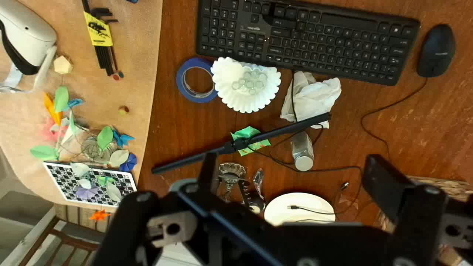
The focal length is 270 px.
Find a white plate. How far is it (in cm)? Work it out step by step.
Position in the image: (299, 203)
Opposite edges: (264, 210), (332, 206)
Size in pixels = √((332 − 264)² + (210 − 206)²) = 68 px
True size ≈ 20.6 cm
Depth = focal length × true size ÷ size in pixels = 270 × 20.6 ÷ 68 = 81.8 cm
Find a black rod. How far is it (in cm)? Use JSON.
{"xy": [277, 131], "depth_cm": 67.9}
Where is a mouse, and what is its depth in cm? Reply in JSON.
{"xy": [436, 49], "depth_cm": 54.3}
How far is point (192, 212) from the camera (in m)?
0.108
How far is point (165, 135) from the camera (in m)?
0.771
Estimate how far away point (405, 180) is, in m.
0.127
